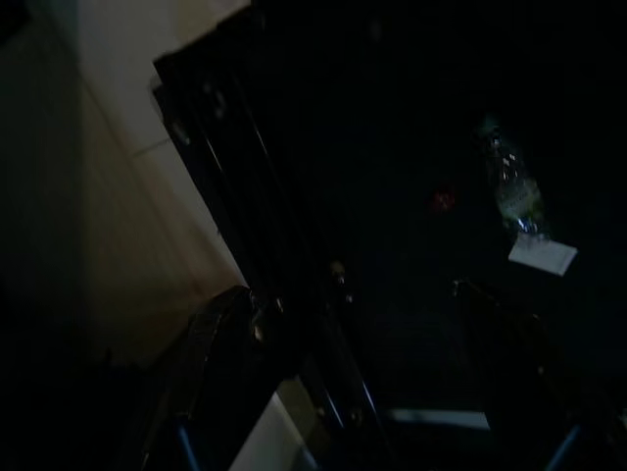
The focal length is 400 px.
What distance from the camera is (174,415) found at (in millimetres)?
69

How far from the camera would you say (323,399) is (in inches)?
34.26

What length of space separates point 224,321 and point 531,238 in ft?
1.984

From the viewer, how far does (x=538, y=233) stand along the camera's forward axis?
1.914 feet

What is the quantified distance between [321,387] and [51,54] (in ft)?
3.014

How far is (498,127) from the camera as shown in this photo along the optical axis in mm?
545

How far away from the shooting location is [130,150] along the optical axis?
891 millimetres

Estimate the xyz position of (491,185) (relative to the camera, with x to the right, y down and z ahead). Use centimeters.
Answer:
(25.3, -7.2, 57.9)

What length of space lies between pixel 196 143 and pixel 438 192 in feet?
1.387

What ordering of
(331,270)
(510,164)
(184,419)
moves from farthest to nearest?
1. (331,270)
2. (510,164)
3. (184,419)

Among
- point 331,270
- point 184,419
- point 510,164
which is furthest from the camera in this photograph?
point 331,270

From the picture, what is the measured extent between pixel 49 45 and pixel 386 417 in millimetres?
1130

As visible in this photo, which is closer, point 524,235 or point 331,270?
point 524,235

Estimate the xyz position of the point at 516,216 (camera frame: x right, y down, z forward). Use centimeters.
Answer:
(29.3, -2.8, 58.4)

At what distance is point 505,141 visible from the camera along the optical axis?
1.798 ft

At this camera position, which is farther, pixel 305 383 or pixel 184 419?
pixel 305 383

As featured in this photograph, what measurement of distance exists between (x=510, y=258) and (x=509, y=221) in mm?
66

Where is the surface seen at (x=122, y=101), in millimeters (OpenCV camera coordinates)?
(-410, -283, 837)

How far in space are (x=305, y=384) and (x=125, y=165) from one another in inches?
24.99

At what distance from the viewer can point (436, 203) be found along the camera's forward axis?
2.079 ft

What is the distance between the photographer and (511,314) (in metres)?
0.089

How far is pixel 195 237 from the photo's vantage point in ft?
3.127

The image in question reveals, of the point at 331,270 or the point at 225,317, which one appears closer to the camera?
the point at 225,317
